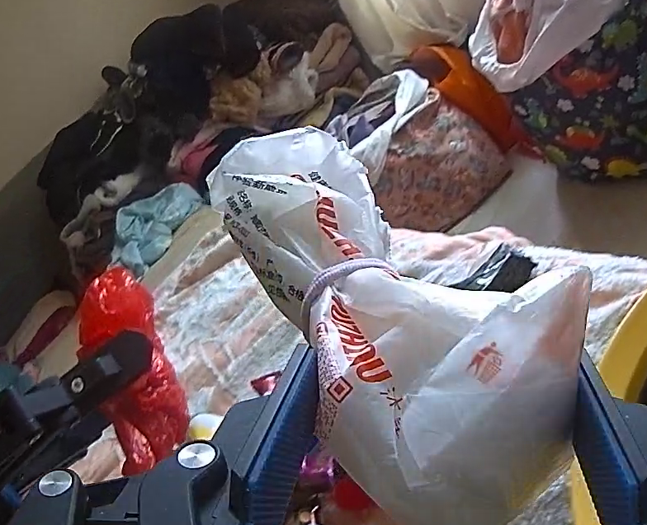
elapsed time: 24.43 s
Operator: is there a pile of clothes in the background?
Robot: yes, there is
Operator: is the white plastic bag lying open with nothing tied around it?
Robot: no, it's tied shut
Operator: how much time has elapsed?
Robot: 24.43 seconds have elapsed.
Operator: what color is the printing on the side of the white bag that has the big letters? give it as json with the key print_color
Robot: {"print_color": "red"}
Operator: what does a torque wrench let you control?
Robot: it lets you control how tightly a bolt or nut is turned.
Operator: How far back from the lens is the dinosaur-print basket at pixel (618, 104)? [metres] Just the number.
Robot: 0.905
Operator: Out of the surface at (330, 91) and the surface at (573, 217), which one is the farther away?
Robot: surface at (330, 91)
